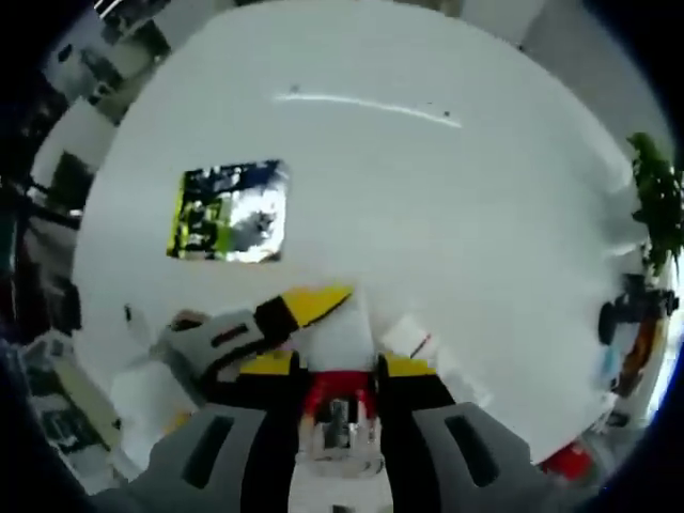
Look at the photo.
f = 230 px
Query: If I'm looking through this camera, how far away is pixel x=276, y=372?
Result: approx. 8.7 cm
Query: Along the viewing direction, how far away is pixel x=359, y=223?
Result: approx. 21.9 cm
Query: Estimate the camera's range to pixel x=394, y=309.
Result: approx. 20.5 cm
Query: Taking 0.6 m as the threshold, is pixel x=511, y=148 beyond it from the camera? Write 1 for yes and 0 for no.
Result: 0
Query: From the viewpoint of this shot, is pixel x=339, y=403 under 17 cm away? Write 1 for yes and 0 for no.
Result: 1
